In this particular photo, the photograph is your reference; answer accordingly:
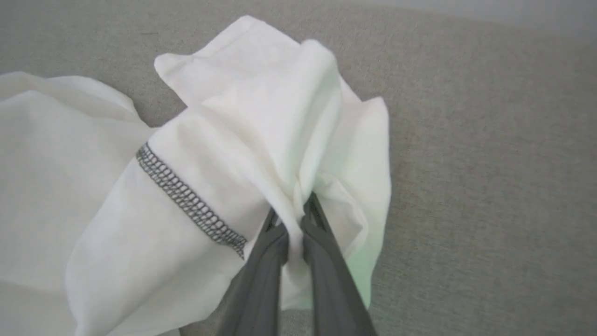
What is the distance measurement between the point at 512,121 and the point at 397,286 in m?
0.153

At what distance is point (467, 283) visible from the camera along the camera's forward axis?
138 millimetres

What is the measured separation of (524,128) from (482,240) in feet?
0.315

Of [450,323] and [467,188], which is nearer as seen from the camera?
[450,323]

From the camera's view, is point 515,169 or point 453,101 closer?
point 515,169

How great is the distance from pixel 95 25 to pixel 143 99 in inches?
6.00

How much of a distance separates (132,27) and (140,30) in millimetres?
13

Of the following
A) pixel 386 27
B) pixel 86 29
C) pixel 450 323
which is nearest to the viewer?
pixel 450 323

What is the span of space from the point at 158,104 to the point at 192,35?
0.086m

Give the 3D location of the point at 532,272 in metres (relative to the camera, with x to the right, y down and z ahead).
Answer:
(0.147, 0.066, 0.137)

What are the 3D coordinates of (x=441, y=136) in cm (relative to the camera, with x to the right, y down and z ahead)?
(10.7, -2.3, 17.1)

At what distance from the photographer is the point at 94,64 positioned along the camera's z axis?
0.751 ft

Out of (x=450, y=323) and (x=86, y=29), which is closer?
(x=450, y=323)

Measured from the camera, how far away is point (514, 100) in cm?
17.8

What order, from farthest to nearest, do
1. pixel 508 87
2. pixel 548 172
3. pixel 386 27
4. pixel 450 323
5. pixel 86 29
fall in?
1. pixel 86 29
2. pixel 386 27
3. pixel 508 87
4. pixel 548 172
5. pixel 450 323

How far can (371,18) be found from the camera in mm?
225

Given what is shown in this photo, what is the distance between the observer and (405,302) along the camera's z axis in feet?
0.451

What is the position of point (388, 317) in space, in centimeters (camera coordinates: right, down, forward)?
(5.4, 8.9, 13.6)

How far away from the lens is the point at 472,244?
14.5 centimetres

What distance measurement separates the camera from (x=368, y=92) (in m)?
0.189

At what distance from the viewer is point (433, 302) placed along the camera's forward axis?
5.37 inches

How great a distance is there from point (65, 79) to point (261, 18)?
20.2 centimetres

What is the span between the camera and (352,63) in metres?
0.201
